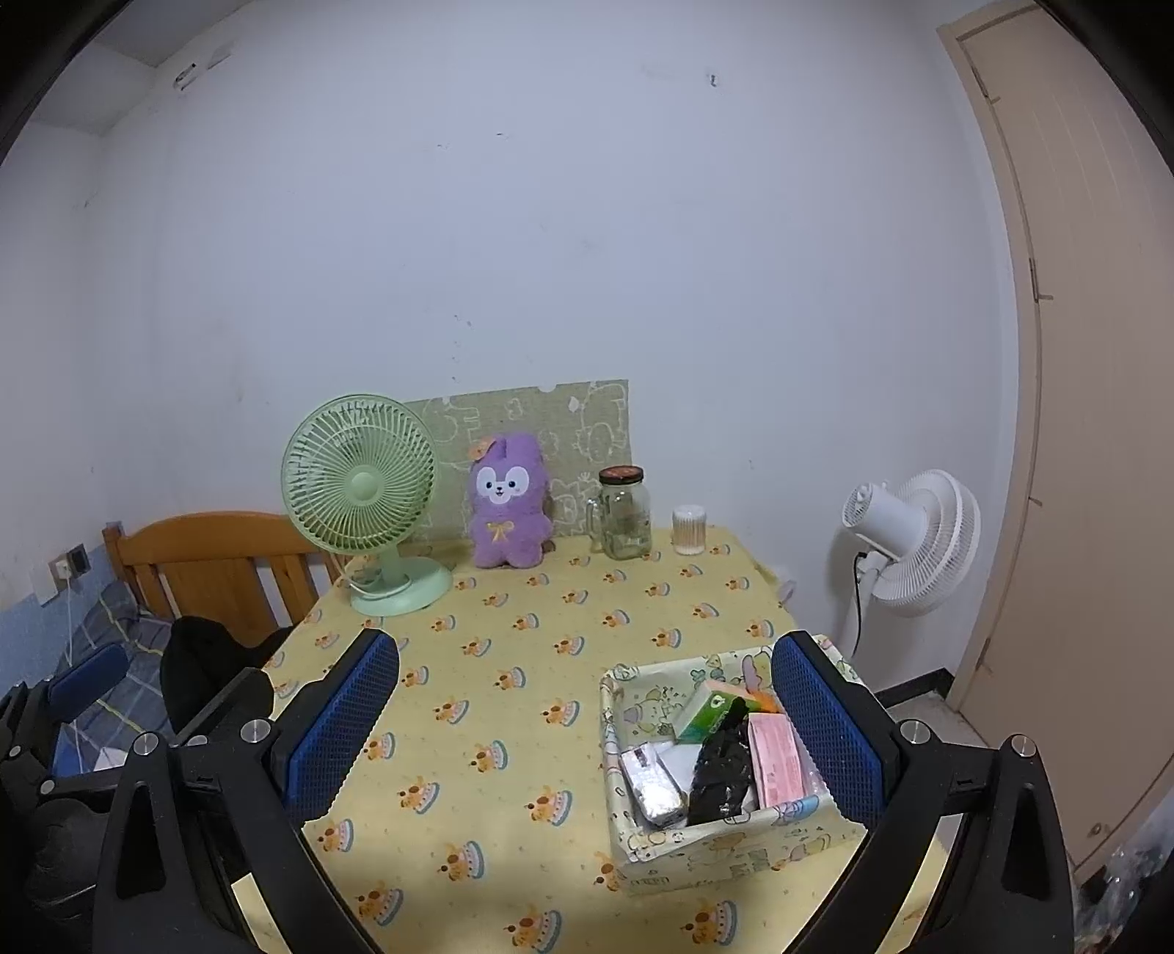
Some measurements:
Assuming grippers parked at each side edge of the image and the closer one picks things up, will the right gripper pick up the green desk fan? -> no
Sorting the image centre and the green desk fan by x descending, which comes first, the object or the centre? -> the centre
